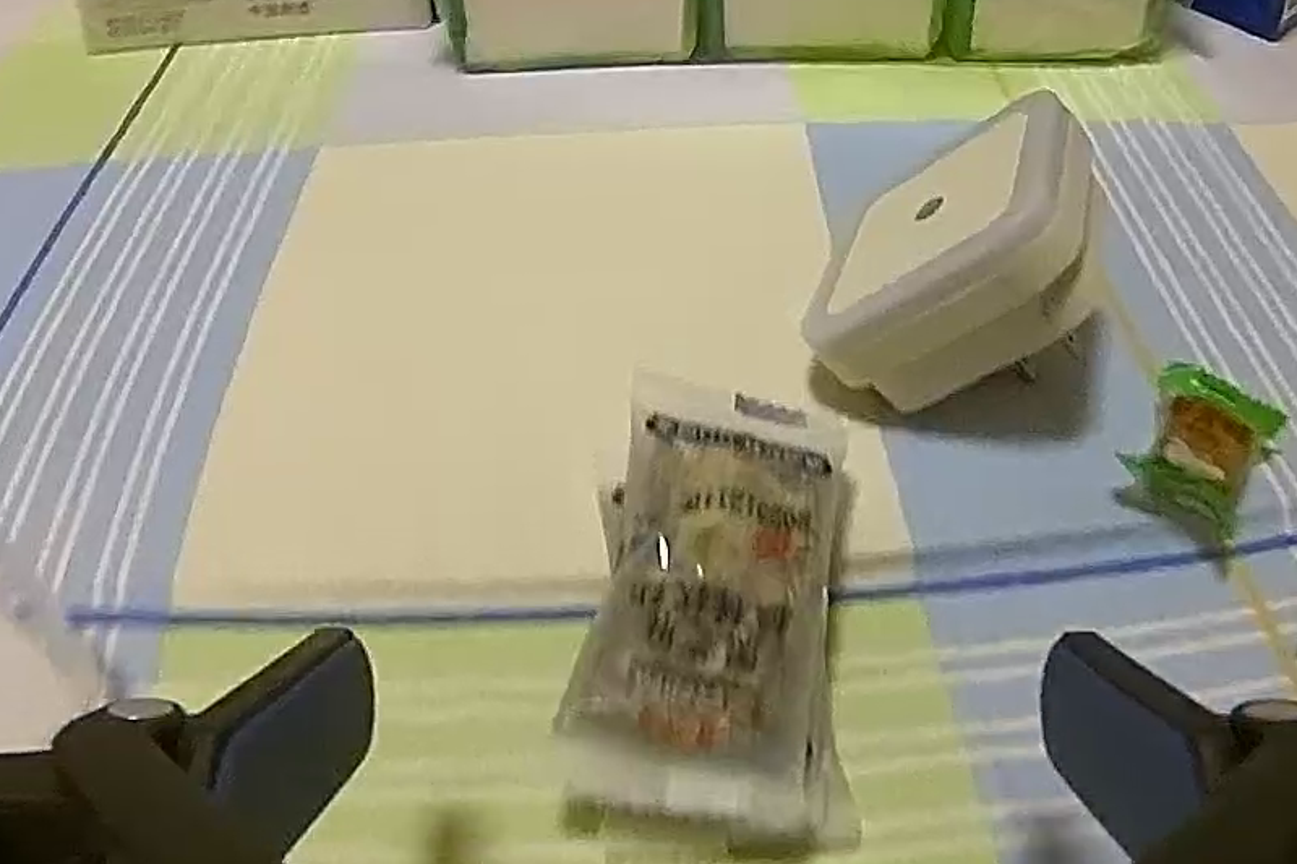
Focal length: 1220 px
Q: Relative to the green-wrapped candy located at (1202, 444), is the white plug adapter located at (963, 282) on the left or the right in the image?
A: left
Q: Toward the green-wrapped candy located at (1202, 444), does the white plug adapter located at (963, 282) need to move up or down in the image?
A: down
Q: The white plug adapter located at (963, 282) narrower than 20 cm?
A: yep
